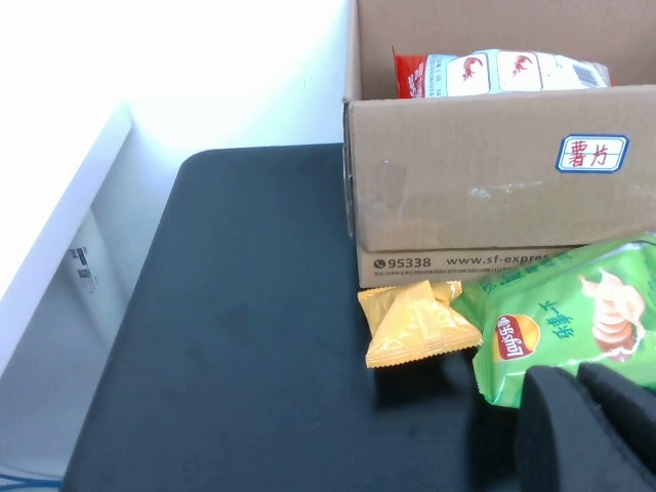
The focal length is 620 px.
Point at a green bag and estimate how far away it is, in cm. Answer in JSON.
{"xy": [574, 328], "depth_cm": 33.4}
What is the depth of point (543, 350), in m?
0.334
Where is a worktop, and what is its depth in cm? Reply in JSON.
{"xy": [246, 338], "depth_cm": 41.7}
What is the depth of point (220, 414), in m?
0.371
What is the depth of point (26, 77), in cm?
58.7
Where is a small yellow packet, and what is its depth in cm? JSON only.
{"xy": [416, 325], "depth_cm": 38.6}
